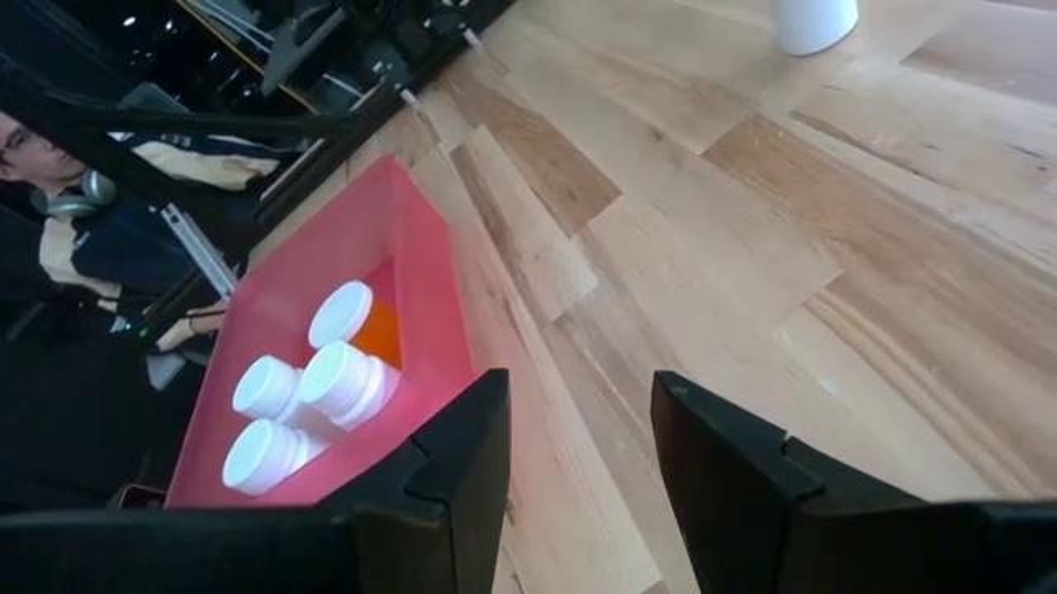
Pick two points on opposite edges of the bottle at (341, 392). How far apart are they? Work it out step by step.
True size ≈ 3.5 cm
Edge pixels: (327, 415), (366, 355)
Size in pixels = √((366 − 327)² + (415 − 355)²) = 72 px
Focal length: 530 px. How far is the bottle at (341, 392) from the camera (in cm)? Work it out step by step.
Depth = focal length × true size / size in pixels = 530 × 3.5 / 72 = 25.8 cm
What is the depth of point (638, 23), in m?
0.442
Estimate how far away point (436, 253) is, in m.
0.379
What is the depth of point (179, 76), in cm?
308.8
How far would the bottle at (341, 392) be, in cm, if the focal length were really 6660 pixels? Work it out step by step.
Depth = focal length × true size / size in pixels = 6660 × 3.5 / 72 = 323.8 cm
